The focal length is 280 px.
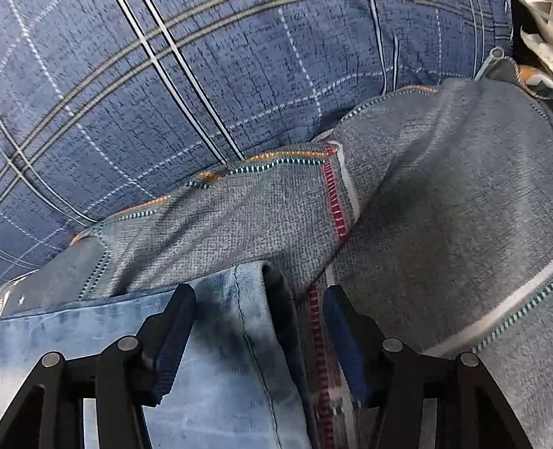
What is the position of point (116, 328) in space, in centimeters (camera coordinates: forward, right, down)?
(14.1, -9.7, 6.5)

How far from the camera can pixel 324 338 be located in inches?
4.75

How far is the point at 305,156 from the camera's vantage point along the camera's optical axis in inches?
7.07

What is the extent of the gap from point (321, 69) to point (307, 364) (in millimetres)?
178

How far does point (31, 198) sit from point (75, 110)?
102 mm

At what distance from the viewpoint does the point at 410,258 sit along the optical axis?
0.411 feet

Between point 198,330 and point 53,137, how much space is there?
174 millimetres

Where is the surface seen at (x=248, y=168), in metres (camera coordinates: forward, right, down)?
(0.192, -0.020, -0.040)

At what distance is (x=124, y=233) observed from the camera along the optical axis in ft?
0.61

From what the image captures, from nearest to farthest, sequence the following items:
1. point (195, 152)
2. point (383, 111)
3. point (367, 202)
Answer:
1. point (367, 202)
2. point (383, 111)
3. point (195, 152)

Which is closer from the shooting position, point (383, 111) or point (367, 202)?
point (367, 202)

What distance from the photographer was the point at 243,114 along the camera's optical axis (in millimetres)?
177

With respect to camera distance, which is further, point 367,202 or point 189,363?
point 367,202

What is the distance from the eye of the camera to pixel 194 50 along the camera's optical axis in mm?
140

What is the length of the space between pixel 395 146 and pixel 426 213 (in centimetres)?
4.4

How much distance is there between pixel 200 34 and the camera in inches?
5.29

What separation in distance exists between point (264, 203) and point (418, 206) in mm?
88

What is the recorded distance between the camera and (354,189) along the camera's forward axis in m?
0.14

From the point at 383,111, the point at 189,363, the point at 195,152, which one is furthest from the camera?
the point at 195,152

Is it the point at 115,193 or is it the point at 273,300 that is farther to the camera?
the point at 115,193

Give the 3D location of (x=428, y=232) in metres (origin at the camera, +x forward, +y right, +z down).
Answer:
(0.128, 0.079, 0.005)

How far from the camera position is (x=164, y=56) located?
0.452 ft

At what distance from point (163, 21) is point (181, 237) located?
0.451ft
